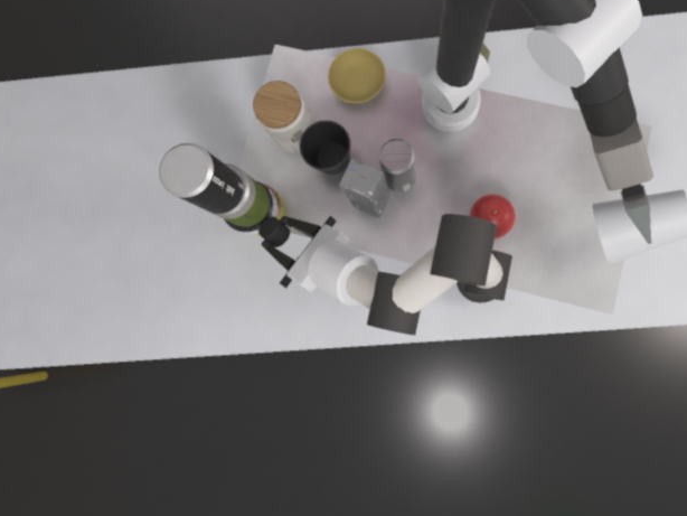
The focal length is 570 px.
> How far does the camera sit from the surface at (165, 470)?
approx. 71.1 inches
> Which is nearest the camera out of the jar at (282, 113) and the cup at (627, 237)?
the cup
> between the surface at (373, 38) and the cylinder at (274, 232) which is further from camera
the surface at (373, 38)
> How far from the camera would you say the surface at (270, 122) is?
approx. 33.1 inches
> At what distance from the camera does the surface at (306, 83) appear?
approx. 38.7 inches
> How far off is the cylinder at (274, 232) from the surface at (394, 146)?
approx. 8.6 inches
> I want to know how far the surface at (314, 244) is from the camera.
approx. 30.8 inches
> How far is the jar at (282, 113) to the surface at (373, 38)?
approx. 45.2 inches
